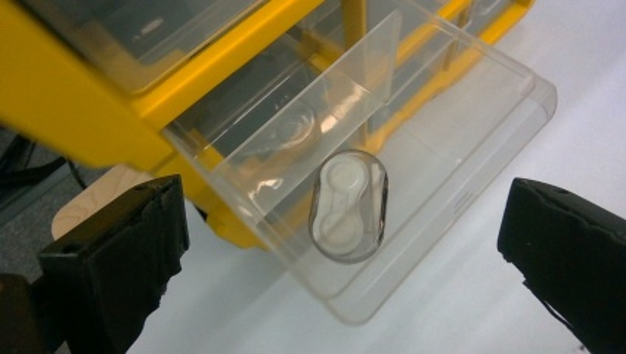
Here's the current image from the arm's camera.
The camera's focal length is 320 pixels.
The spot at (328, 87) appears at a camera distance of 145 millimeters.
In camera coordinates, the spot at (228, 286) has a depth of 302 millimeters.
As far as I can tell, the spot at (89, 47) is 97 millimeters from the camera.
Looking through the camera, the spot at (189, 176) is about 154 millimeters away.
Of the spot at (371, 335) and the spot at (89, 196), the one farther from the camera is the spot at (89, 196).
The camera depth at the spot at (578, 87) is 334 millimeters.
